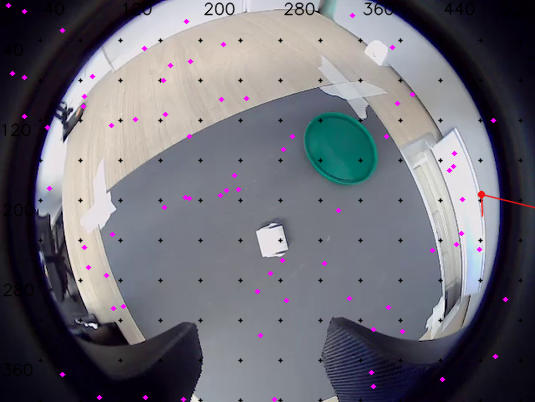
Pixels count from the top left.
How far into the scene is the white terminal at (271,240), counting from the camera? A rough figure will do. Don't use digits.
Twenty-one centimetres.
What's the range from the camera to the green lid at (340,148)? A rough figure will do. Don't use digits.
Twenty-four centimetres.
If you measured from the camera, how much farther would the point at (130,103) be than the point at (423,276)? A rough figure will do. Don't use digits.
Four centimetres.
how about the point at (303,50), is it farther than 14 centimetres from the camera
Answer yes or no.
Yes.
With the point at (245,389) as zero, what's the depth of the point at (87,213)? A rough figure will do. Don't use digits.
Three centimetres.
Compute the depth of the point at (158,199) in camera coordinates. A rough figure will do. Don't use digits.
Twenty-three centimetres.
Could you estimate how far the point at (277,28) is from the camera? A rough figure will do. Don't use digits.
Twenty-nine centimetres.
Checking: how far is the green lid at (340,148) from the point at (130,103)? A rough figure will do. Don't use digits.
Thirty-one centimetres.
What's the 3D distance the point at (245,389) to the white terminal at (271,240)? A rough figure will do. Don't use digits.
Twenty centimetres.
